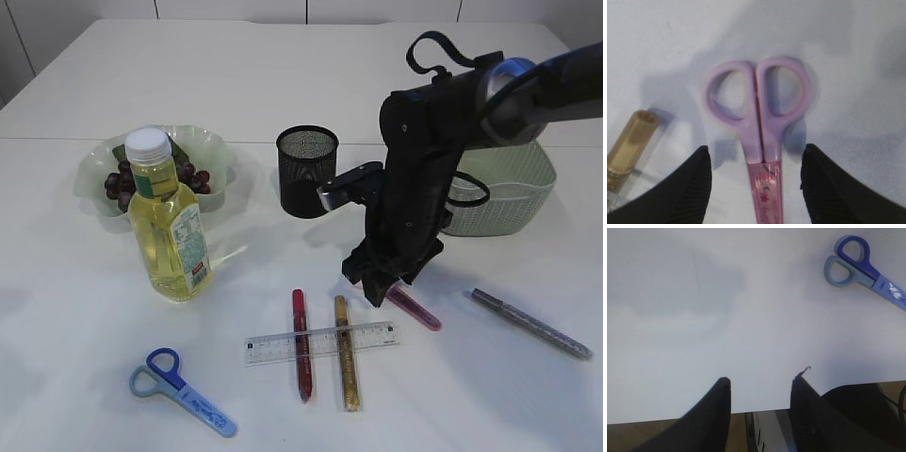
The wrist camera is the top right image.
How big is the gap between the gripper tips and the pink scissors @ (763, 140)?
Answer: It's 0.8 cm.
